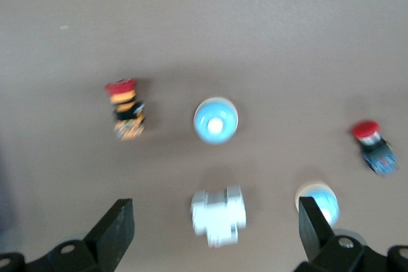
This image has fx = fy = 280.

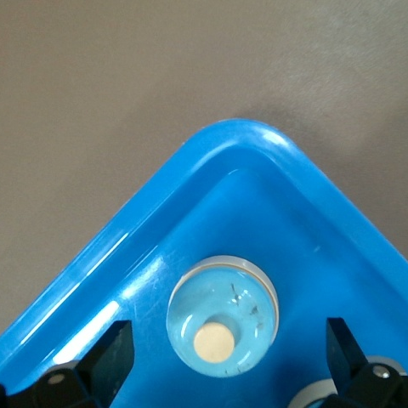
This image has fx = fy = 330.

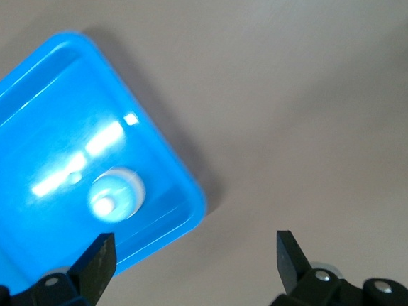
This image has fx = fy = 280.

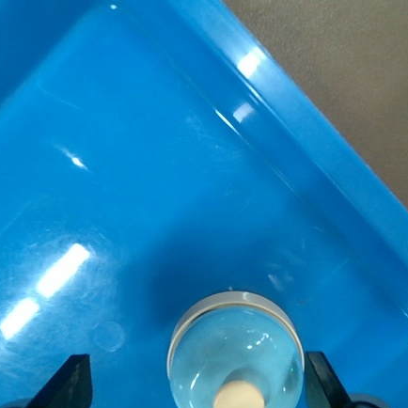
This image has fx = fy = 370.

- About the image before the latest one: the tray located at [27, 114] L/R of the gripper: left
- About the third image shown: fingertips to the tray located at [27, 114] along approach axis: 18.2 cm
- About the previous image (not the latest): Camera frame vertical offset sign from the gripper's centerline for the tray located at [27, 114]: up
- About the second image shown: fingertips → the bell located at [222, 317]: 0.7 cm
